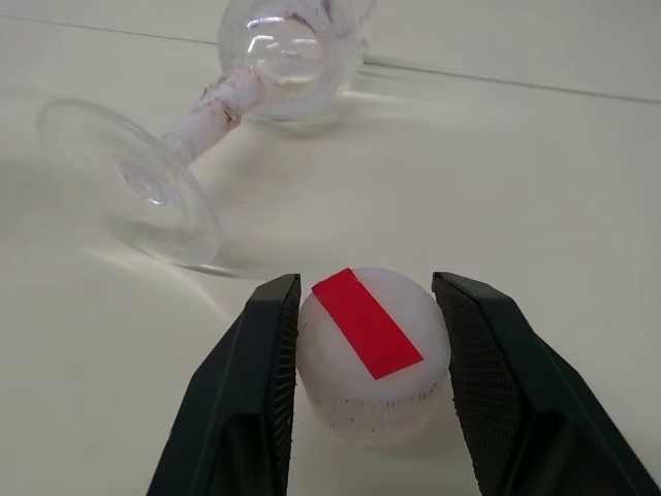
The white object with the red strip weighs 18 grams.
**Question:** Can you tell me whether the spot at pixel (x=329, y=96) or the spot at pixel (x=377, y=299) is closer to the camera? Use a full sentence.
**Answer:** In the depth comparison of the spot at pixel (x=329, y=96) and the spot at pixel (x=377, y=299), the closer one is the spot at pixel (x=377, y=299).

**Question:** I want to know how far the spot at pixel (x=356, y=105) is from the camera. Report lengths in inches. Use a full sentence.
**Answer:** The estimated depth of the spot at pixel (x=356, y=105) from the camera is 9.4 inches.

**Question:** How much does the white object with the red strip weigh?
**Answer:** 18 grams

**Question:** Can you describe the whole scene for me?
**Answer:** Two dark gripper fingers are on either side of a white, rounded object with a red strip across its top. Behind it, a clear stemmed glass lies on its side with a pale wrapping around the stem. Everything is set against a plain off-white surface.

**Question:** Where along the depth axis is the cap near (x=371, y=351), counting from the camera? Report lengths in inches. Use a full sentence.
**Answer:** From where the picture was taken, the cap near (x=371, y=351) is about 3.1 inches away.

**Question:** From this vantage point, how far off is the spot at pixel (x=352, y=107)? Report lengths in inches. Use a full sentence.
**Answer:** From the viewpoint of this photo, the spot at pixel (x=352, y=107) is 9.4 inches away.

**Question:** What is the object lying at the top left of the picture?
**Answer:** It is a clear stemmed glass lying on its side, with something pale wrapped around its stem.

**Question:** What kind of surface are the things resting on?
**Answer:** A plain, off-white flat surface

